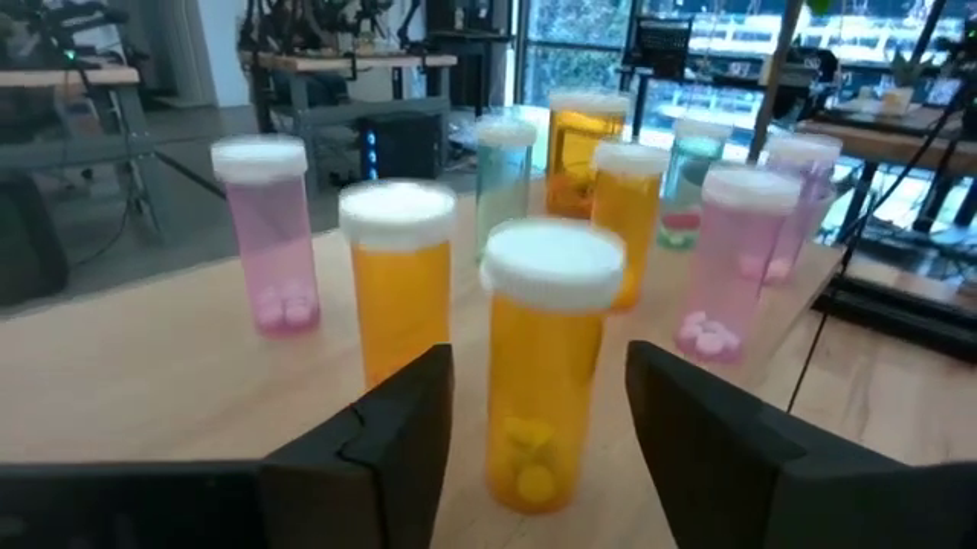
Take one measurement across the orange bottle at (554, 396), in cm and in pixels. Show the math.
True size ≈ 6.6 cm
Edge pixels: (554, 218), (554, 511)
Apparent size = 511 - 218 = 293 px
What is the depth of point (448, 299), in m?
0.130
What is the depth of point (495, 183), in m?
0.211
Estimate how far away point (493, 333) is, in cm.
10.3
